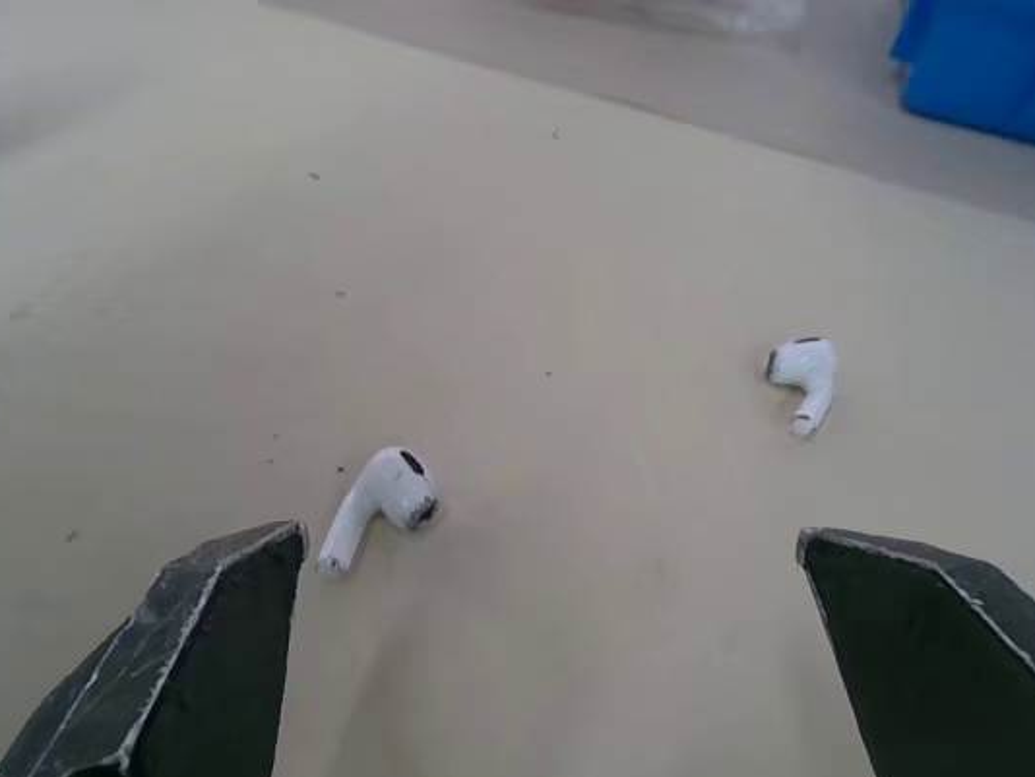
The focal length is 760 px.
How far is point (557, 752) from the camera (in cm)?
12.6
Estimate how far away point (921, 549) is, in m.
0.082
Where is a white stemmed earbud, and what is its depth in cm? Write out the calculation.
Location: (396, 485)
Endpoints: (330, 531), (427, 471)
Size in pixels = sqrt((427 - 330)**2 + (531 - 471)**2) = 114 px
Physical size ~ 2.3 cm
Distance = focal length * physical size / size in pixels = 760 * 2.3 / 114 = 15.3 cm
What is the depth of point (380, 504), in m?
0.156
